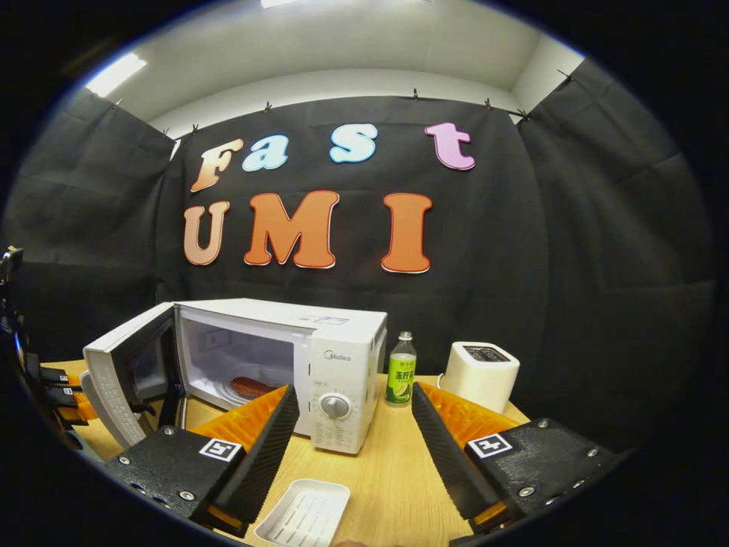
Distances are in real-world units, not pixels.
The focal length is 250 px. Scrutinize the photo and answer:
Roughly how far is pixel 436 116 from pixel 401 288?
32.78 inches

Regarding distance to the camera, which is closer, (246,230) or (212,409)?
(212,409)

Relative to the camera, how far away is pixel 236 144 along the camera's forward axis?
2.667 feet

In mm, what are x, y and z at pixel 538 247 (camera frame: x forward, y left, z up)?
(692, -629, 111)

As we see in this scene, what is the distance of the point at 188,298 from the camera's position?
813 mm

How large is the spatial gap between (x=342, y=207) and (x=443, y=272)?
414 mm

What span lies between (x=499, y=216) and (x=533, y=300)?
353 mm

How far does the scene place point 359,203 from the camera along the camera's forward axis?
2.561 ft

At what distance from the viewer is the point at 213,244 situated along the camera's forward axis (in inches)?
31.59

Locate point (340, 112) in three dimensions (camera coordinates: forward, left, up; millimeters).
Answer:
(814, 90, 797)

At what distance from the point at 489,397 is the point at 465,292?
1.366 ft

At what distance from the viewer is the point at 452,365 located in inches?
20.42

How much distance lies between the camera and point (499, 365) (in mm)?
378

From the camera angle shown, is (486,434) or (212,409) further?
(212,409)

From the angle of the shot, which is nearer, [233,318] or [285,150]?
[233,318]

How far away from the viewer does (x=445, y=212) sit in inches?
29.51

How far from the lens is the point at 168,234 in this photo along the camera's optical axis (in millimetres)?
799
